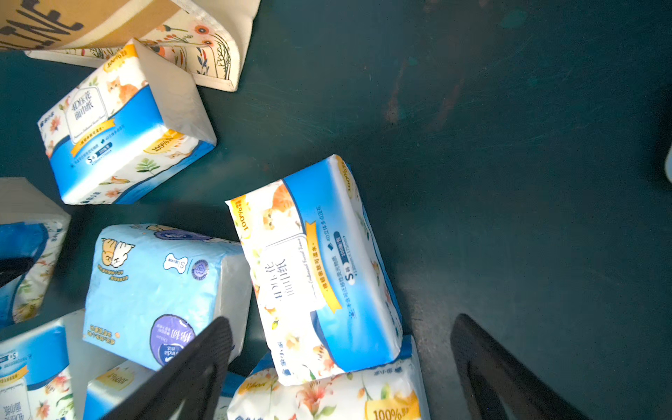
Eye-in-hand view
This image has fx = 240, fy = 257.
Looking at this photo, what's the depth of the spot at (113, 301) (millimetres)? The image puts the spot at (113, 301) at a depth of 204 mm.
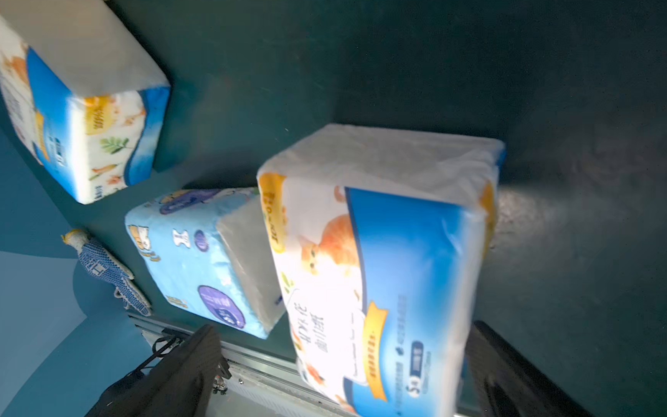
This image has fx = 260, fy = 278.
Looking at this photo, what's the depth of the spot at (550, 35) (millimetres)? The image puts the spot at (550, 35) at a depth of 94 mm.
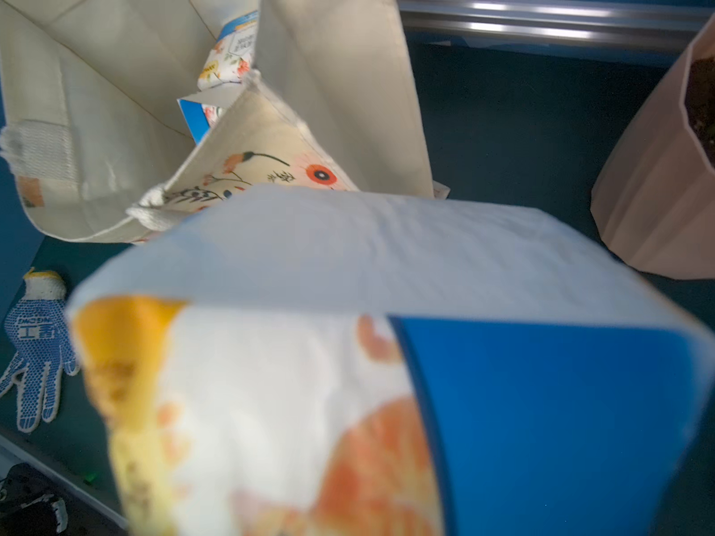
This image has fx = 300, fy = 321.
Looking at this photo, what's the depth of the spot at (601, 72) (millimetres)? The image puts the spot at (601, 72) at a depth of 387 mm.
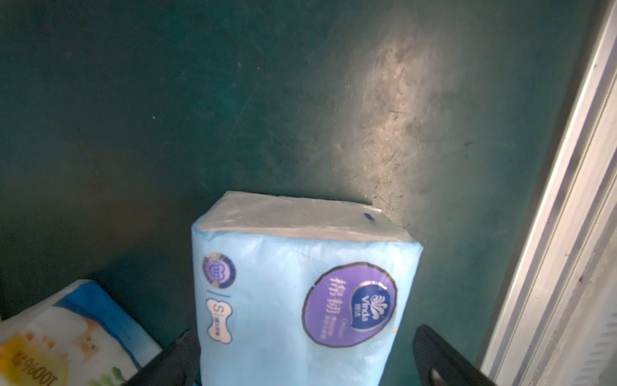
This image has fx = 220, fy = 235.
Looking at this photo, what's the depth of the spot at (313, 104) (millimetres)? The image puts the spot at (313, 104) at a depth of 125 mm.
